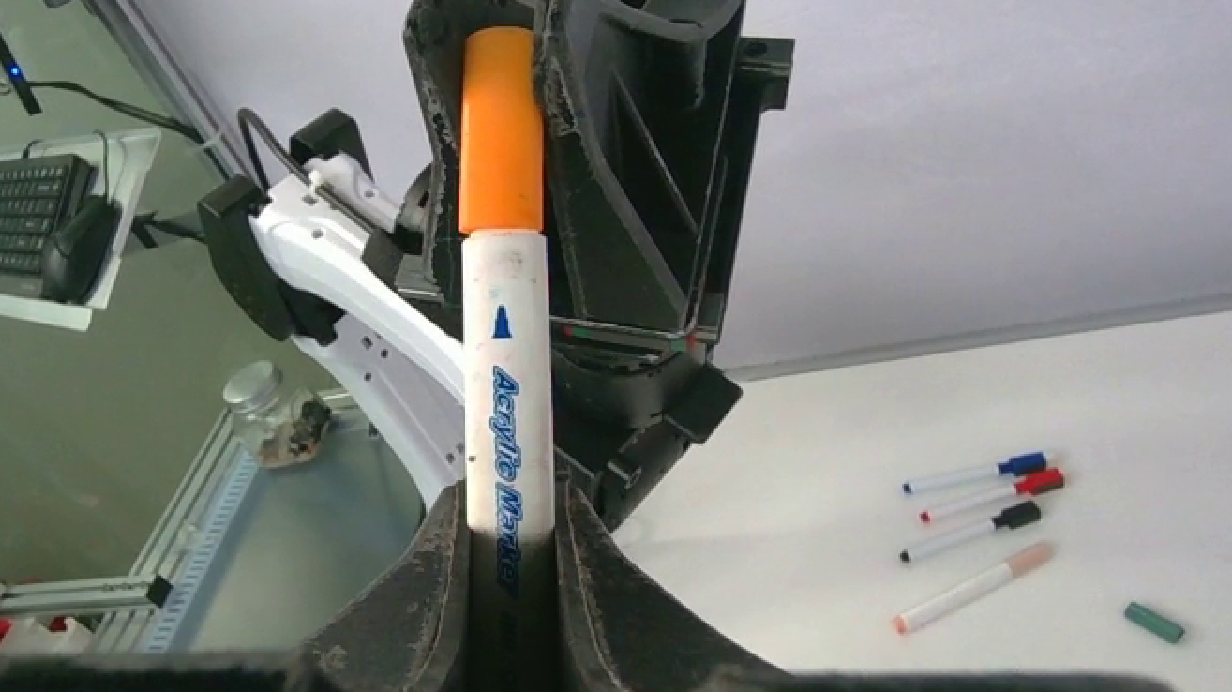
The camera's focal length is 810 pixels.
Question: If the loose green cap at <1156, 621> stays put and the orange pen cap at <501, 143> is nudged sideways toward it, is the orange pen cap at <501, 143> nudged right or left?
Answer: right

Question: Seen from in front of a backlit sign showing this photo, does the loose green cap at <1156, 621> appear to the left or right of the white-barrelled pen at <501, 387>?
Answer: right

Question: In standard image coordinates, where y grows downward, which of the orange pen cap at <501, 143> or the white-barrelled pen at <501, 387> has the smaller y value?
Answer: the orange pen cap

